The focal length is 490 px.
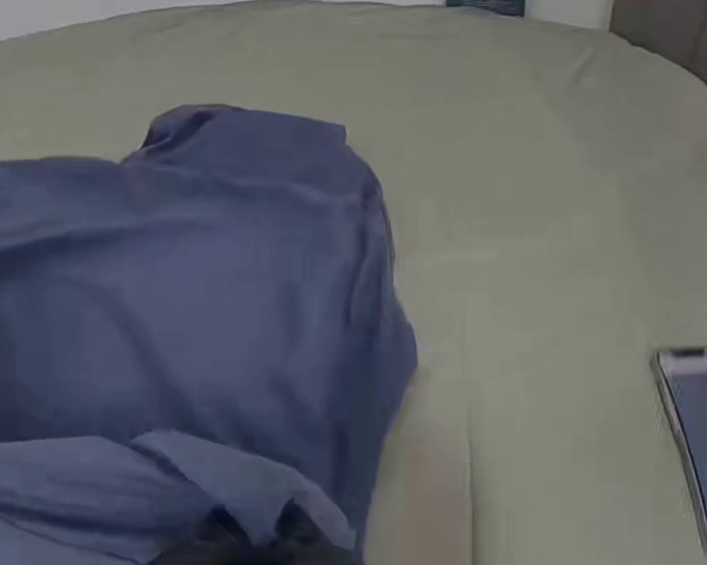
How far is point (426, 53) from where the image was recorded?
2.143 feet

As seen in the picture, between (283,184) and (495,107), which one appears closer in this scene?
(283,184)

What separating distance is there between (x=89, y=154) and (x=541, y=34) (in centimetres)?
77.0

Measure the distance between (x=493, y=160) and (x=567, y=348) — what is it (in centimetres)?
21.0

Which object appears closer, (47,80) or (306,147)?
(306,147)

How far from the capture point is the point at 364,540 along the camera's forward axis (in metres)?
0.221

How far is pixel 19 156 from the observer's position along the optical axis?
427 millimetres

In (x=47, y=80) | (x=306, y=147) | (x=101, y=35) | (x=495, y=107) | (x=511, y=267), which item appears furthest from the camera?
(x=101, y=35)

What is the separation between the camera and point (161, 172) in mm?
359

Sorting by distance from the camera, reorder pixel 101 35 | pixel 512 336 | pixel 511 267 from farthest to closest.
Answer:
pixel 101 35 > pixel 511 267 > pixel 512 336

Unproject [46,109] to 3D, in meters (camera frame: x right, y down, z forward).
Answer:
(-0.379, -0.226, 0.511)

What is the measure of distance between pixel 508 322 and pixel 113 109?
1.569ft

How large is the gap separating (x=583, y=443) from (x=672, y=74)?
0.674 m

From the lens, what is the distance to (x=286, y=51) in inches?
25.32

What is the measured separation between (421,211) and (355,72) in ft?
0.947

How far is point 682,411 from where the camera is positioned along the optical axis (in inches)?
11.00

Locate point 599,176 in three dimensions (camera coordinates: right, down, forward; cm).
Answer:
(24.2, -10.2, 43.9)

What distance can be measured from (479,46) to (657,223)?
1.433 ft

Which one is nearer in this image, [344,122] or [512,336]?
[512,336]

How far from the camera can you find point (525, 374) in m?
0.295

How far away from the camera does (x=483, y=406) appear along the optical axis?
0.279 meters

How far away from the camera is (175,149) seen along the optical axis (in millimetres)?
374

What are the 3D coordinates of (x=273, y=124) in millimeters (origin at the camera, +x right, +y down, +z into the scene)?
(-65, -133, 396)
